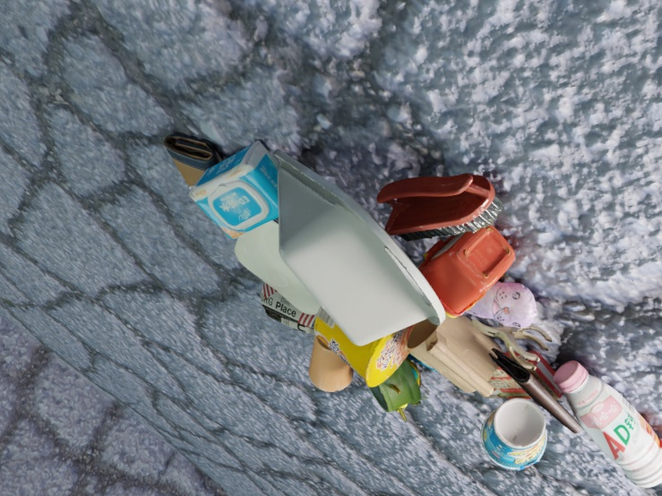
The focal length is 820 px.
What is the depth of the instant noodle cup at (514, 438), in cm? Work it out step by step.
Edges: (514, 398), (514, 470)
Real size parallel to the image plane ≈ 10.2 cm
Apparent size = 470 − 398 = 72 px
Depth = focal length × real size / apparent size = 820 × 10.2 / 72 = 116.2 cm
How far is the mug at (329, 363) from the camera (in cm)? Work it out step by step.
Edges: (313, 342), (352, 381)
Real size parallel to the image plane ≈ 9.2 cm
Apparent size = √((352 − 313)² + (381 − 342)²) = 55 px
Depth = focal length × real size / apparent size = 820 × 9.2 / 55 = 137.2 cm
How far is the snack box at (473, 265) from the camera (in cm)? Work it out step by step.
Edges: (434, 291), (500, 233)
Real size parallel to the image plane ≈ 9.9 cm
Apparent size = √((500 − 434)² + (291 − 233)²) = 88 px
Depth = focal length × real size / apparent size = 820 × 9.9 / 88 = 92.2 cm
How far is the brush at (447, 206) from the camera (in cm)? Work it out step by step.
Edges: (378, 201), (494, 188)
Real size parallel to the image plane ≈ 12.5 cm
Apparent size = √((494 − 378)² + (201 − 188)²) = 117 px
Depth = focal length × real size / apparent size = 820 × 12.5 / 117 = 87.6 cm
